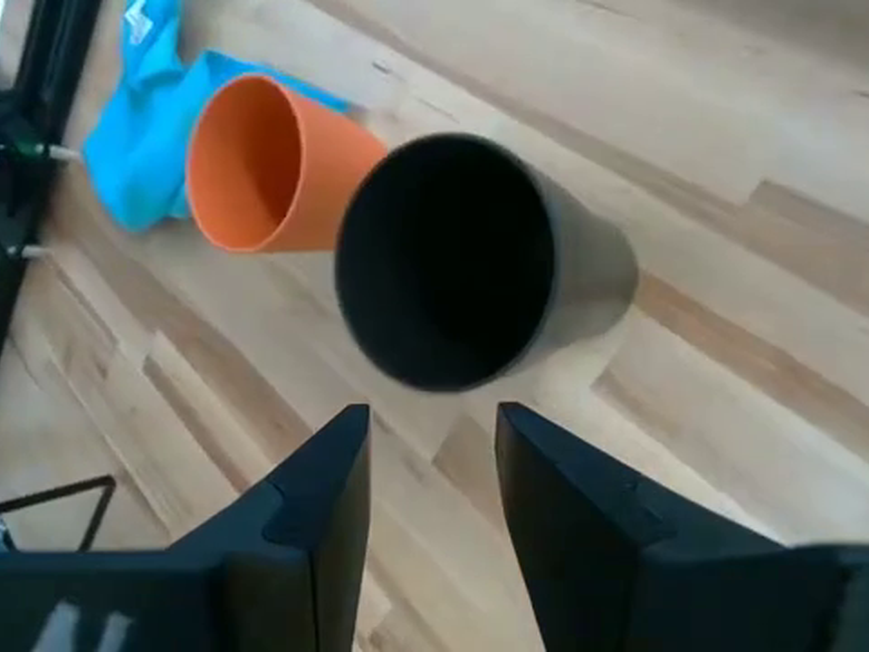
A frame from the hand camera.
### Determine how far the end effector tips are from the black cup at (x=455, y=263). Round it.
Close to 14 centimeters.

